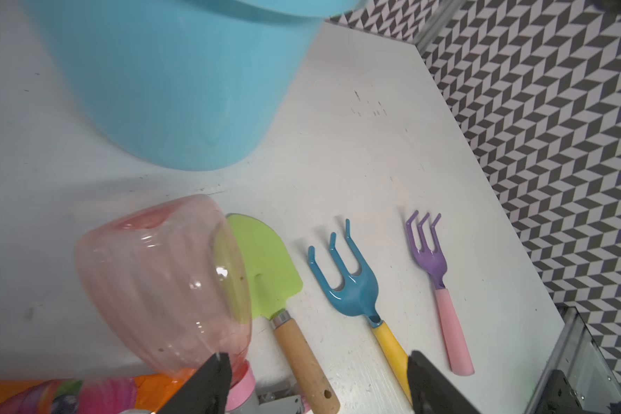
Input: How far off is the purple fork from the hand's fingertips (cm)? Tell me briefly.
Output: Estimated at 32.2 cm.
Input: Current distance from fingertips to the handle at pixel (454, 339) (cm)? Tell me briefly.
Output: Close to 30.5 cm.
